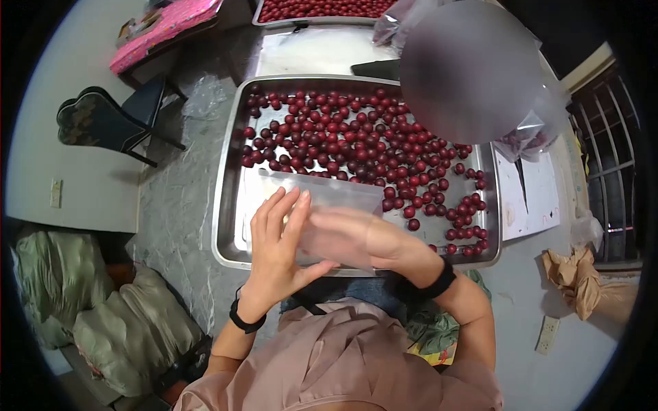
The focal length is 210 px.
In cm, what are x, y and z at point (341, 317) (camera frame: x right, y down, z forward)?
(2.4, 21.3, 35.3)

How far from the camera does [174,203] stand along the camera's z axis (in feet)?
3.947

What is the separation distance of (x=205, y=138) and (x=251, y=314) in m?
1.531

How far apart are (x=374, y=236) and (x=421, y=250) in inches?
2.58

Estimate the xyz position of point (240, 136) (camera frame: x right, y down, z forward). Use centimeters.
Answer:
(-17.7, -13.6, 38.7)

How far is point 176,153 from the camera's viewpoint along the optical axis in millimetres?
1261

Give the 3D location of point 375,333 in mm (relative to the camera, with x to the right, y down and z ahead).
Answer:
(86, 237, 325)

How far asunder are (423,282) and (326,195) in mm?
167

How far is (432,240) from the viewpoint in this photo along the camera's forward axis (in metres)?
0.383

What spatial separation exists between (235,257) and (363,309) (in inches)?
12.71

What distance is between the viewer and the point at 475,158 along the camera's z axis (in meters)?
0.417

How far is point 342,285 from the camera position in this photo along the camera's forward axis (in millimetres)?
586

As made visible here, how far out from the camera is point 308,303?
1.583ft

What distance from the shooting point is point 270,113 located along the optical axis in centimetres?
41.8

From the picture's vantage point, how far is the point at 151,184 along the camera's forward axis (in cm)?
122.6

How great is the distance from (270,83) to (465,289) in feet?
1.720

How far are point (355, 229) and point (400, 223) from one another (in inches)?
8.41

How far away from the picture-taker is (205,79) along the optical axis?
1.279m
